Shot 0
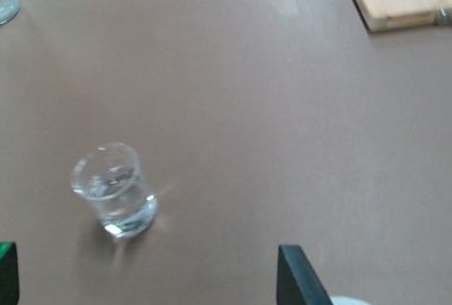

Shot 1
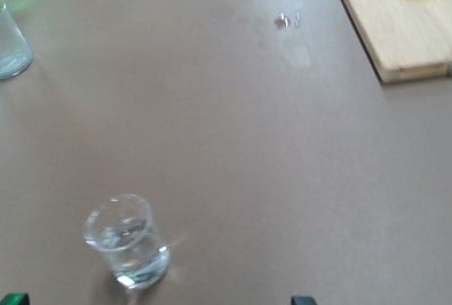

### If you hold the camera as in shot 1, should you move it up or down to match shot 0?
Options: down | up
down

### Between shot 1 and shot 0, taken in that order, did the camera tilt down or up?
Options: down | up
down

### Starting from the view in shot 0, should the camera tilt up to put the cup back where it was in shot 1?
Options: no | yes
yes

